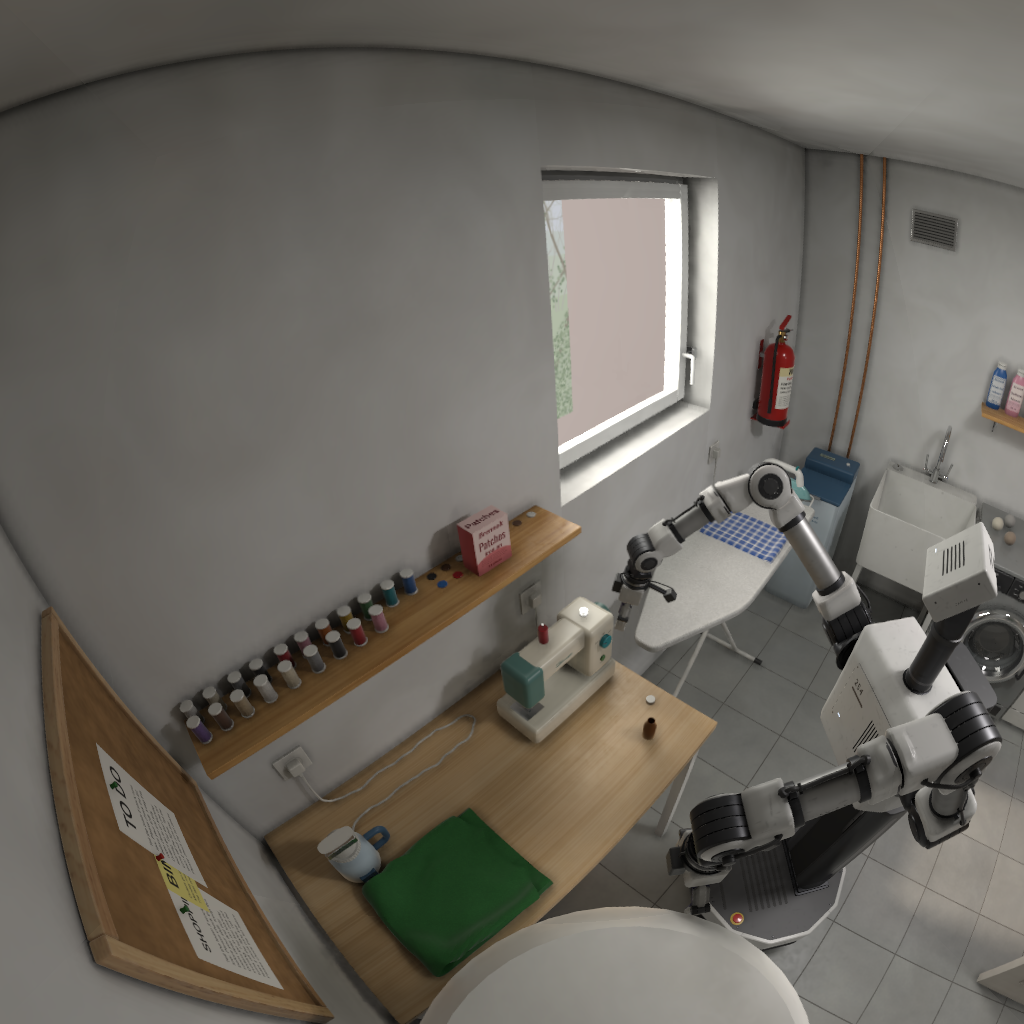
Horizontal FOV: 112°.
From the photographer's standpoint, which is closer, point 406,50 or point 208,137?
point 208,137

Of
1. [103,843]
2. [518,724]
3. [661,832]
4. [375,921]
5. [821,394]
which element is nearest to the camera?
[103,843]

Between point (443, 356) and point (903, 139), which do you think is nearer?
point (443, 356)

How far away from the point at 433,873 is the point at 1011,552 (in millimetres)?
2662

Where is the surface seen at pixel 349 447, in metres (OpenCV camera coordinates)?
(-0.302, -0.120, 0.939)

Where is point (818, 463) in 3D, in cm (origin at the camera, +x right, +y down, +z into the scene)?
(168.0, -26.6, 253.7)

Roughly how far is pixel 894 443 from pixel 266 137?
3.00 m

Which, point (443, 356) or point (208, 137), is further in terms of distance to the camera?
point (443, 356)

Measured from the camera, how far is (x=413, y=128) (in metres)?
0.76

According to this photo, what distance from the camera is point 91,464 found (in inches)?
23.96

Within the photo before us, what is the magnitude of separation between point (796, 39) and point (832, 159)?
193.9 cm

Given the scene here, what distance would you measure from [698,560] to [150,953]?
1899 millimetres

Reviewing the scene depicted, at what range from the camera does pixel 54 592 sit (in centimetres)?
60.9

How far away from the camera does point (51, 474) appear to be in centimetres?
56.4

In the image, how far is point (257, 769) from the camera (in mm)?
1024

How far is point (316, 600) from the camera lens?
100.3 centimetres

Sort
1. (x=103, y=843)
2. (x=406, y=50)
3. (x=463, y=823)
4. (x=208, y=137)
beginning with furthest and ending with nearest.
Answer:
(x=463, y=823) → (x=406, y=50) → (x=208, y=137) → (x=103, y=843)

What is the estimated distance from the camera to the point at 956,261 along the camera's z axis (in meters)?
1.64

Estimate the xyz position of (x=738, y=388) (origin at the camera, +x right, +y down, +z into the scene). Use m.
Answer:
(0.991, -0.541, 2.112)

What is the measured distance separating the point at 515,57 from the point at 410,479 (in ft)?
3.06

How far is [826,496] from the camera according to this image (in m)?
2.35

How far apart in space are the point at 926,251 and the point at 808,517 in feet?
4.84

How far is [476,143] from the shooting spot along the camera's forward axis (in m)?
0.85
